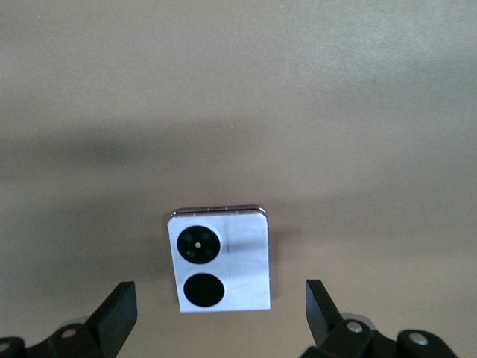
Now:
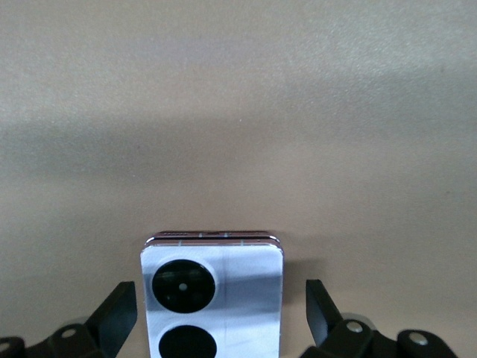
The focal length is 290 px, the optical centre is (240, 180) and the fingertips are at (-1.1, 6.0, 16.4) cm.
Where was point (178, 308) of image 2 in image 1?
[195, 260]
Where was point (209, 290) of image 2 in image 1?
[216, 246]
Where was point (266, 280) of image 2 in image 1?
[256, 239]
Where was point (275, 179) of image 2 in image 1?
[260, 166]
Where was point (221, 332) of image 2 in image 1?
[227, 278]
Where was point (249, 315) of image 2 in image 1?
[246, 265]
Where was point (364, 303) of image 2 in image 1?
[333, 256]
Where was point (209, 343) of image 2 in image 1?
[219, 286]
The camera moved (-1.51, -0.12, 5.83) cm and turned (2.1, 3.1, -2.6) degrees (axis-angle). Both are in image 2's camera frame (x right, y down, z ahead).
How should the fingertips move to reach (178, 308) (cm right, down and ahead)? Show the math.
Same point in image 1: (195, 260)
Lens distortion: small
With the camera's turn undone = (195, 260) rotated by (-2.1, -3.1, 2.6) degrees = (174, 270)
Parallax in y = 270 - 308 = -38 px
Pixels from centre = 270 - 180 = 90 px
Depth = (focal length * move down - pixels from centre * move ahead) / parallax = (290 * (-0.12) - 90 * 5.83) / (-38) = (-34.8 - 524.7) / (-38) = -559.5 / (-38) = 14.7 cm
Right of the camera = (x - centre x) * depth / focal length = (178 - 240) * 14.7 / 290 = -3.1 cm
Down from the camera = (y - centre y) * depth / focal length = (308 - 180) * 14.7 / 290 = 6.5 cm
From the fingertips = (right, down, depth) - fingertips = (-3.1, 6.5, 14.7) - (-1.1, 6.0, 16.4) = (-2.0, 0.5, -1.7) cm
Between the fingers? maybe
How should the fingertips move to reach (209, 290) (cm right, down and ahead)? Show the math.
Same point in image 1: (216, 246)
Lens distortion: small
With the camera's turn undone = (216, 246) rotated by (-2.1, -3.1, 2.6) degrees = (197, 256)
Parallax in y = 256 - 290 = -34 px
Pixels from centre = 256 - 180 = 76 px
Depth = (focal length * move down - pixels from centre * move ahead) / parallax = (290 * (-0.12) - 76 * 5.83) / (-34) = (-34.8 - 443.08) / (-34) = -477.88 / (-34) = 14.1 cm
Right of the camera = (x - centre x) * depth / focal length = (209 - 240) * 14.1 / 290 = -1.5 cm
Down from the camera = (y - centre y) * depth / focal length = (290 - 180) * 14.1 / 290 = 5.3 cm
From the fingertips = (right, down, depth) - fingertips = (-1.5, 5.3, 14.1) - (-1.1, 6.0, 16.4) = (-0.4, -0.7, -2.3) cm
Between the fingers? yes
